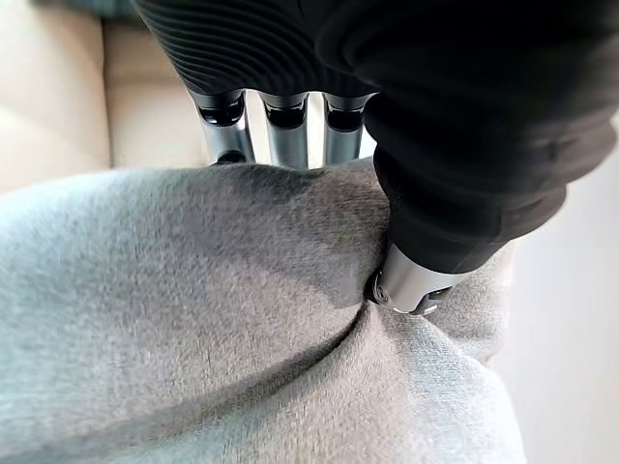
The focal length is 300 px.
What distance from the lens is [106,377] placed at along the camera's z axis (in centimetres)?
8.1

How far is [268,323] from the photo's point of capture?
3.09 inches

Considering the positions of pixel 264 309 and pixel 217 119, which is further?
pixel 217 119

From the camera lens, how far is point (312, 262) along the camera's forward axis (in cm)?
7.9

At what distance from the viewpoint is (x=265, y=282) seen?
0.08 meters

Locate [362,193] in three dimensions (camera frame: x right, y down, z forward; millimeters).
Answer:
(13, -15, 81)

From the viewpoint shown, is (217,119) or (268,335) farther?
(217,119)

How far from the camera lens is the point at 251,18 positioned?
6.3cm

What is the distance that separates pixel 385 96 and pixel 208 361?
0.08 metres

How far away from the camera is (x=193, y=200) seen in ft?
0.27

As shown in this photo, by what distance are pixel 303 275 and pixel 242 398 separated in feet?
0.12

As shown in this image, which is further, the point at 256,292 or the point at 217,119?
the point at 217,119

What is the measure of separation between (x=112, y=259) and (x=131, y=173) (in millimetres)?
26

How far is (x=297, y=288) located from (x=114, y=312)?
0.05 metres

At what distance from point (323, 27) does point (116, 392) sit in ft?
0.33

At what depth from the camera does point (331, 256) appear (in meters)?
0.08

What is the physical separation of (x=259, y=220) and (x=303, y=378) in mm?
44

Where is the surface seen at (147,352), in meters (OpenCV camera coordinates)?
(-0.046, 0.029, 0.083)

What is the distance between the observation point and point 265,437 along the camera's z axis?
0.257 feet

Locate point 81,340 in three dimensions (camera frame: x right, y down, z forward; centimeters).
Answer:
(-6.4, 2.5, 8.2)

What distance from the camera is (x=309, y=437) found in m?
0.08
